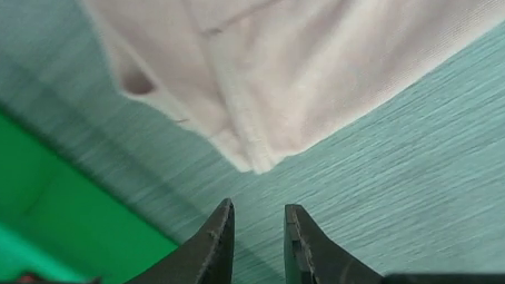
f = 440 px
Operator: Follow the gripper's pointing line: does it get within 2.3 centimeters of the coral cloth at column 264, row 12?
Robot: no
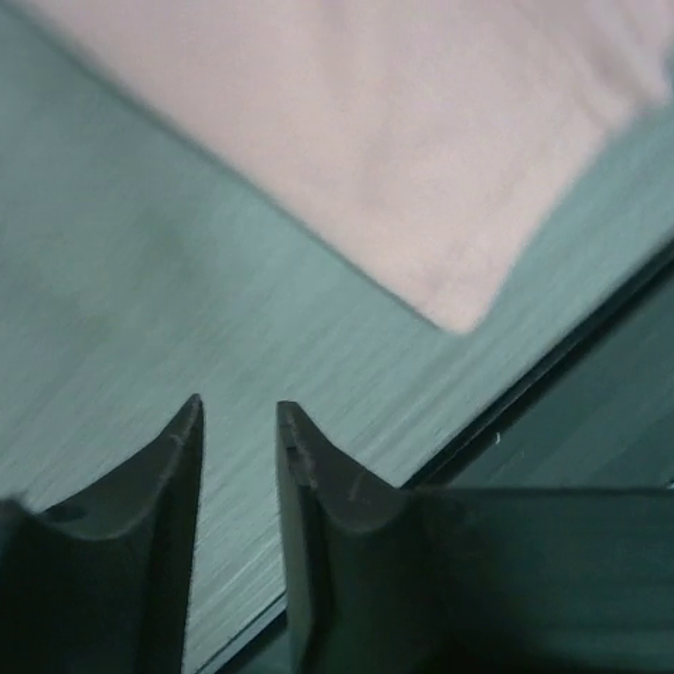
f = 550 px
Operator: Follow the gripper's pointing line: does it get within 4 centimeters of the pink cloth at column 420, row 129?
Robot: no
